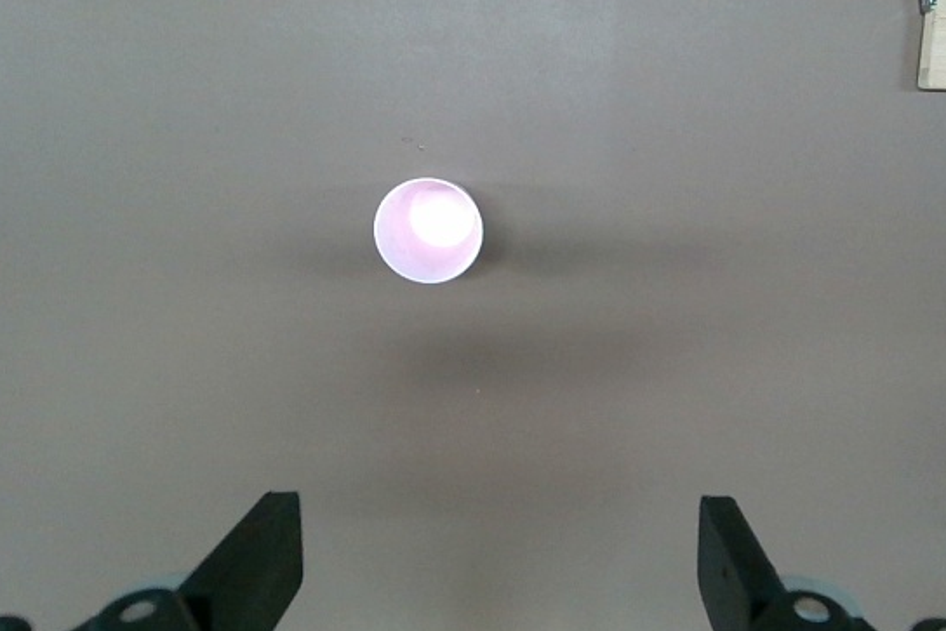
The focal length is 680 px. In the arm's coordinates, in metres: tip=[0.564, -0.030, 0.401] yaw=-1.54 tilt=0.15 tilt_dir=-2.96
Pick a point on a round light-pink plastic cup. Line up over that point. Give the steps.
Round light-pink plastic cup: at (426, 221)
Spot straight below the gripper: (522, 215)
Gap right in the picture ~ -0.078 m
Gap up in the picture ~ -0.001 m
Picture right, in the arm's axes = (cos(yaw), sin(yaw)) = (cos(-1.54), sin(-1.54)) = (0.031, -1.000)
Picture up, in the arm's axes = (-sin(yaw), cos(yaw)) = (1.000, 0.031)
Move = gap right * picture right + gap up * picture up = -0.078 * (0.031, -1.000) + (-0.001) * (1.000, 0.031) = (-0.003, 0.078) m
New position = tip + move = (0.564, -0.030) + (-0.003, 0.078) = (0.561, 0.048) m
Distance to move = sqrt((-0.003)**2 + 0.078**2) = 0.078 m
Lined up before moving (within 0.02 m)? 0.078 >= 0.02, so no
